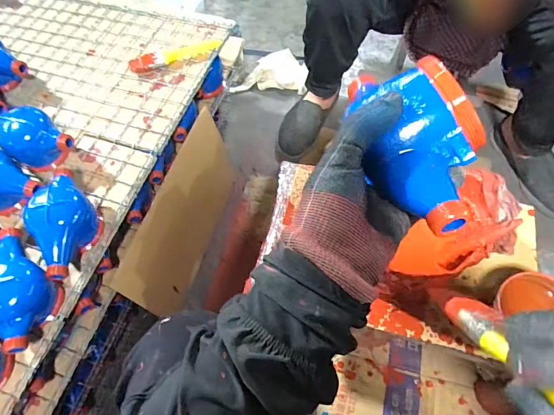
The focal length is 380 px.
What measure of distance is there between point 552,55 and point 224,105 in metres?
0.730

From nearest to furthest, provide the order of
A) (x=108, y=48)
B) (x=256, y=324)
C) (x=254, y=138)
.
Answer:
(x=256, y=324), (x=108, y=48), (x=254, y=138)

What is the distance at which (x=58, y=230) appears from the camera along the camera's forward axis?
47.8 centimetres

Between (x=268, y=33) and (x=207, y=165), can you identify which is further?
(x=268, y=33)

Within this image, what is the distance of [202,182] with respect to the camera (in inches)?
29.75

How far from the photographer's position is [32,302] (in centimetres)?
45.2

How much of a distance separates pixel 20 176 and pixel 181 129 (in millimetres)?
267

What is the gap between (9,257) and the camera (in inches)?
18.27

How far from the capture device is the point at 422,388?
69.6 centimetres

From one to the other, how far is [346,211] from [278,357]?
0.098 meters

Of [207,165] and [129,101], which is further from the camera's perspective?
[207,165]

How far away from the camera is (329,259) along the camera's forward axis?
0.744 feet

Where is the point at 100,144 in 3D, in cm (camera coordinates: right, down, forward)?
(-30.3, -10.8, 63.1)

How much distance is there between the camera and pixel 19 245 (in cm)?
48.6

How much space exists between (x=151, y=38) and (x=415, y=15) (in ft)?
1.761

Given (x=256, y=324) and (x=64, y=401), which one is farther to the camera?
(x=64, y=401)

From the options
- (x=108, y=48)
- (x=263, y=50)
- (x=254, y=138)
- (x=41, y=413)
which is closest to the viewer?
(x=41, y=413)

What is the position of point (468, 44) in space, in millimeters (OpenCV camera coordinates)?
(389, -332, 781)

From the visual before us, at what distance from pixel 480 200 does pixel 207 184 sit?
497 millimetres

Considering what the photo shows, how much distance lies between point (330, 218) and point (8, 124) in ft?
1.826

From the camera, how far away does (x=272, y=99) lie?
3.515 feet

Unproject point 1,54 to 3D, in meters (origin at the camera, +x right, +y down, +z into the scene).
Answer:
(-0.498, -0.277, 0.660)

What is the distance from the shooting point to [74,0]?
82.4 cm
